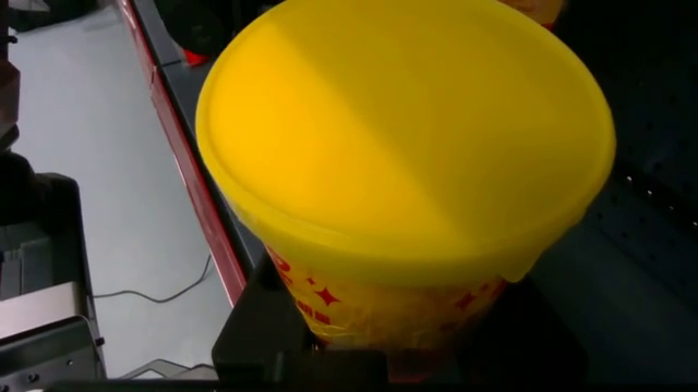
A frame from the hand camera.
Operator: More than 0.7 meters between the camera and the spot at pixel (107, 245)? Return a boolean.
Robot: true
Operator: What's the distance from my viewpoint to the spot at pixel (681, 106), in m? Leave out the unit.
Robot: 0.26
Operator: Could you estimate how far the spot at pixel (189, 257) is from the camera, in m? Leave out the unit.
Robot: 1.31
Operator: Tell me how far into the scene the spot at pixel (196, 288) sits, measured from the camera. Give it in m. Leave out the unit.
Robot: 1.26
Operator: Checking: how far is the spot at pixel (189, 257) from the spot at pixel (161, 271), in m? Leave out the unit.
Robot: 0.10
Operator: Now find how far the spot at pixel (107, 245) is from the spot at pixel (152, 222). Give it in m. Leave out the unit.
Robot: 0.17
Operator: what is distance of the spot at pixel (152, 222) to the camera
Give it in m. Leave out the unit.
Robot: 1.40
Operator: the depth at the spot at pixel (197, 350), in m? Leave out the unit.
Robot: 1.13
